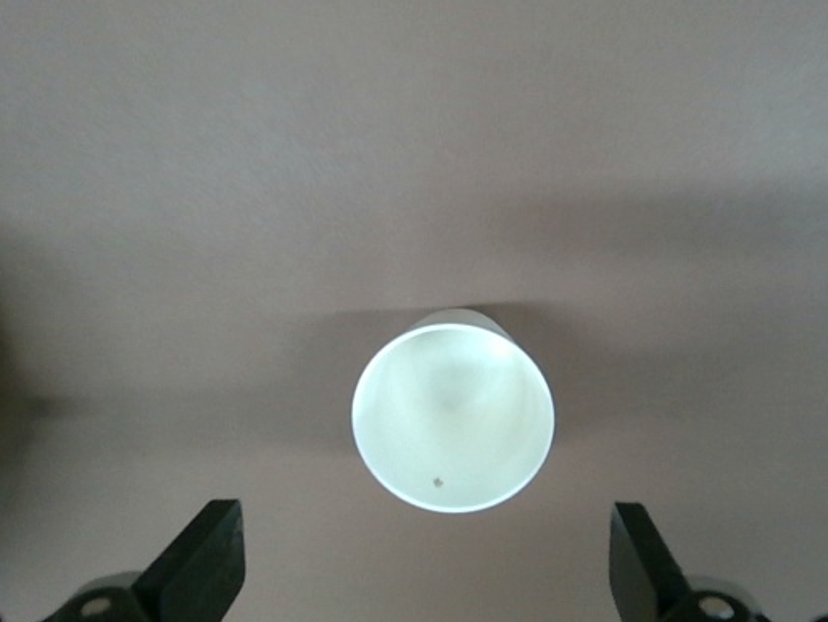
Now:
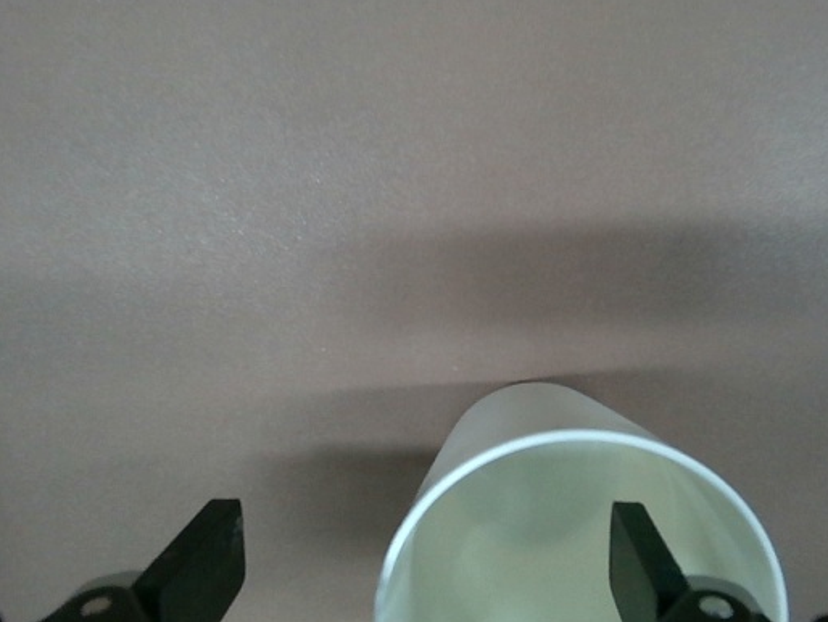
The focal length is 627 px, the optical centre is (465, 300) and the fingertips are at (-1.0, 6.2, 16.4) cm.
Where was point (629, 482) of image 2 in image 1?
[503, 376]
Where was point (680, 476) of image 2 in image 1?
[532, 378]
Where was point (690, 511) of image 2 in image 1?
[535, 404]
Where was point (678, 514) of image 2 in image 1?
[529, 405]
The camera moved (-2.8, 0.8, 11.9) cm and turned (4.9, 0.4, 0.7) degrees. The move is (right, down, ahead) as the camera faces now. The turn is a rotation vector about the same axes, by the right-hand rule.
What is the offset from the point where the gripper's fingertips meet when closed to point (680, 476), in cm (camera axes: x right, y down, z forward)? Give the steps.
Same point in image 1: (532, 378)
Lens distortion: small
Without the rotation = (532, 378) rotated by (-4.9, -0.4, -0.7) degrees = (530, 432)
Shift in x = 530 − 680 = -150 px
Pixels from centre = 530 − 465 = 65 px
Depth = (focal length × move right − pixels from centre × move ahead) ÷ shift = (627 × (-2.8) − 65 × 11.9) ÷ (-150) = (-1755.6 − 773.5) ÷ (-150) = -2529.1 ÷ (-150) = 16.9 cm
Right of the camera = (x − centre x) × depth ÷ focal length = (680 − 465) × 16.9 ÷ 627 = 5.8 cm
Down from the camera = (y − centre y) × depth ÷ focal length = (476 − 300) × 16.9 ÷ 627 = 4.7 cm
From the fingertips = (right, down, depth) − fingertips = (5.8, 4.7, 16.9) − (-1.0, 6.2, 16.4) = (6.8, -1.5, 0.5) cm
Would the fingertips close on that exact spot? no
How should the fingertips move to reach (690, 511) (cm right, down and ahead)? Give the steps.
Same point in image 1: (535, 404)
Lens distortion: small
Without the rotation = (535, 404) rotated by (-4.9, -0.4, -0.7) degrees = (533, 459)
Shift in x = 533 − 690 = -157 px
Pixels from centre = 533 − 465 = 68 px
Depth = (focal length × move right − pixels from centre × move ahead) ÷ shift = (627 × (-2.8) − 68 × 11.9) ÷ (-157) = (-1755.6 − 809.2) ÷ (-157) = -2564.8 ÷ (-157) = 16.3 cm
Right of the camera = (x − centre x) × depth ÷ focal length = (690 − 465) × 16.3 ÷ 627 = 5.8 cm
Down from the camera = (y − centre y) × depth ÷ focal length = (511 − 300) × 16.3 ÷ 627 = 5.5 cm
From the fingertips = (right, down, depth) − fingertips = (5.8, 5.5, 16.3) − (-1.0, 6.2, 16.4) = (6.8, -0.7, -0.1) cm
Would the fingertips close on that exact spot? no
